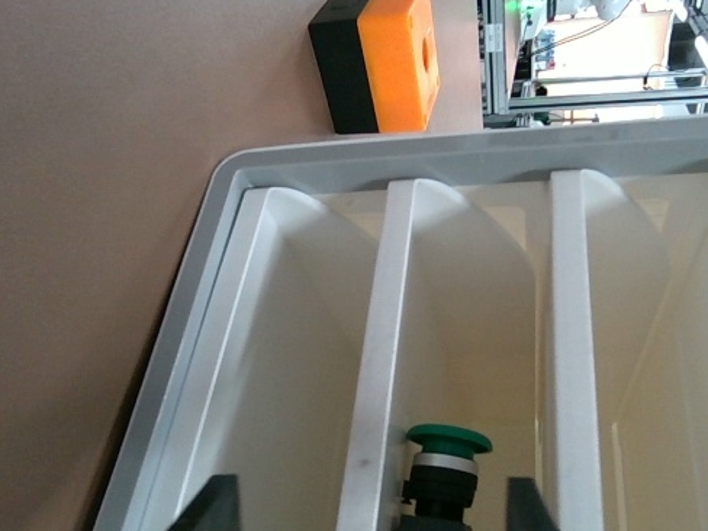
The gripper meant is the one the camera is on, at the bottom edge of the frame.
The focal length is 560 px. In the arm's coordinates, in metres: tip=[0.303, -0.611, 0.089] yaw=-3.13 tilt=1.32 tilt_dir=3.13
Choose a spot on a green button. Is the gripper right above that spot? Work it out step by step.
Green button: pixel (437, 521)
Where the gripper would land: (147, 491)
Error right in the picture: about 0.063 m
Error up in the picture: about -0.034 m
Picture right, in the arm's axes = (cos(yaw), sin(yaw)) = (cos(-3.13), sin(-3.13)) = (-1.000, -0.012)
Picture up, in the arm's axes = (-sin(yaw), cos(yaw)) = (0.012, -1.000)
Move = error right * picture right + error up * picture up = 0.063 * (-1.000, -0.012) + (-0.034) * (0.012, -1.000) = (-0.063, 0.033) m
New position = tip + move = (0.303, -0.611) + (-0.063, 0.033) = (0.240, -0.578) m
Distance to move = sqrt((-0.063)^2 + 0.033^2) = 0.071 m
Lined up (within 0.02 m)? 0.071 >= 0.02, so no
